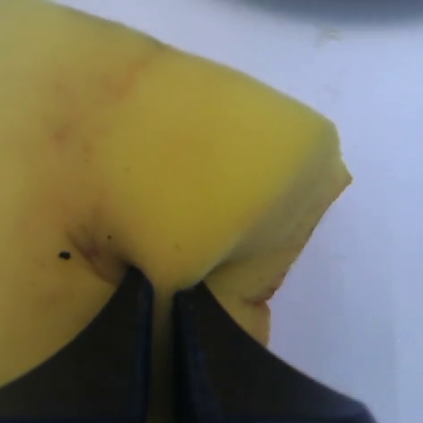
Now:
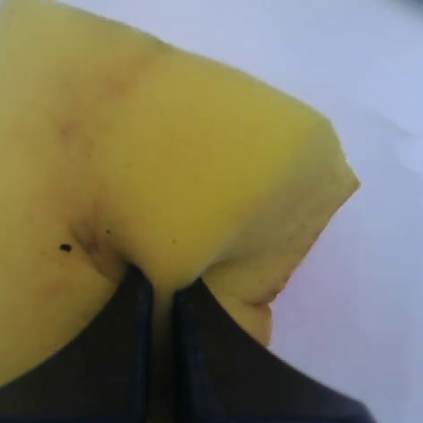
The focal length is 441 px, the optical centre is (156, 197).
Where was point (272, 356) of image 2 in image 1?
on the gripper
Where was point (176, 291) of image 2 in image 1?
on the gripper
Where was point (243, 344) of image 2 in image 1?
on the gripper
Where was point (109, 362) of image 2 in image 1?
on the gripper
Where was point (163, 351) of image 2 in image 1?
on the gripper
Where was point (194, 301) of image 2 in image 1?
on the gripper
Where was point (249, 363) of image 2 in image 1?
on the gripper
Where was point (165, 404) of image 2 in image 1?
on the gripper
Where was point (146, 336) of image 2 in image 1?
on the gripper
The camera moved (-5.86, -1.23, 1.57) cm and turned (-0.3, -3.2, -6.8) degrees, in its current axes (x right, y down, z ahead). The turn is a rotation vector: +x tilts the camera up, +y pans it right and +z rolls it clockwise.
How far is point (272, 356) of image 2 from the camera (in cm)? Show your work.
Match in image 1: it moves with the camera, so can't triangulate
Estimated depth: about 7.4 cm
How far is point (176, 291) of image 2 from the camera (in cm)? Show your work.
Match in image 1: it moves with the camera, so can't triangulate
Estimated depth: about 10.0 cm
